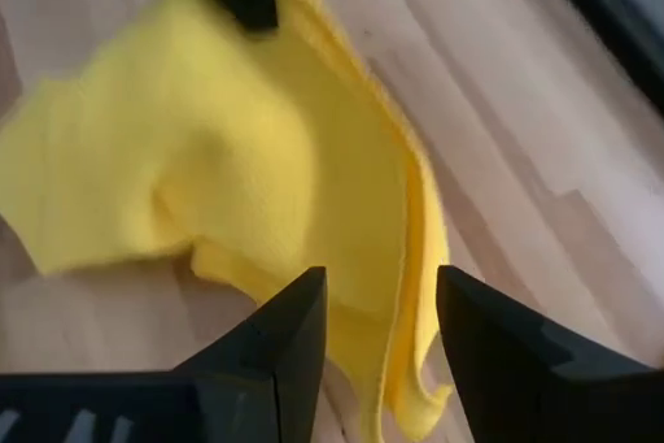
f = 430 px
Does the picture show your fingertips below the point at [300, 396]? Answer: No.
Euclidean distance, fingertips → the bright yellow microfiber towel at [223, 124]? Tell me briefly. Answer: 88 millimetres away.
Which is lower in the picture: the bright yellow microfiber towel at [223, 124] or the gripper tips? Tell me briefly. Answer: In the picture, the gripper tips appear lower than the bright yellow microfiber towel at [223, 124].
